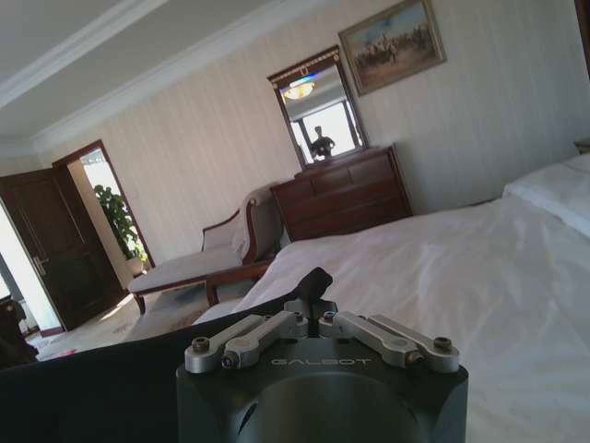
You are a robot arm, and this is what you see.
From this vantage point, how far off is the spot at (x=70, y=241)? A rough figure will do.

approximately 15 feet

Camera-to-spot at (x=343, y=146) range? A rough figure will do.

approximately 12 feet

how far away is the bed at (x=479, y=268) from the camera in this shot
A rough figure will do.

approximately 3 feet

